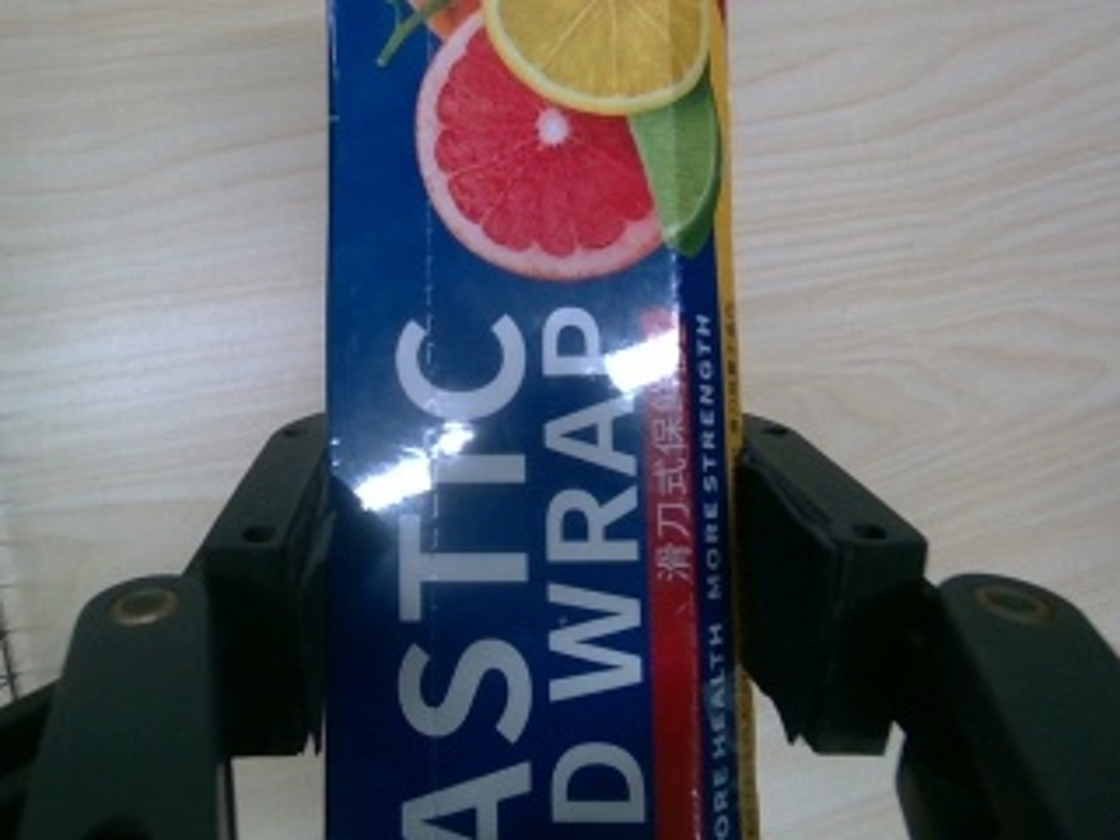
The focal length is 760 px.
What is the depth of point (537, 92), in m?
0.087
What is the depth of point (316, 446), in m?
0.091
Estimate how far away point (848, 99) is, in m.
0.275
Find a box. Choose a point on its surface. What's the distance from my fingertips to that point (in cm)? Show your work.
Where the fingertips would meet: at (516, 470), depth ≈ 11.4 cm
Box: at (540, 712), depth ≈ 8.0 cm
Ahead = object depth - fingertip depth = 8.0 - 11.4 = -3.4 cm
Right of the fingertips ≈ 0.0 cm
Down from the fingertips ≈ 2.3 cm
Total distance = √(ahead² + right² + down²) = √((-3.4)² + 0.0² + 2.3²) = 4.1 cm
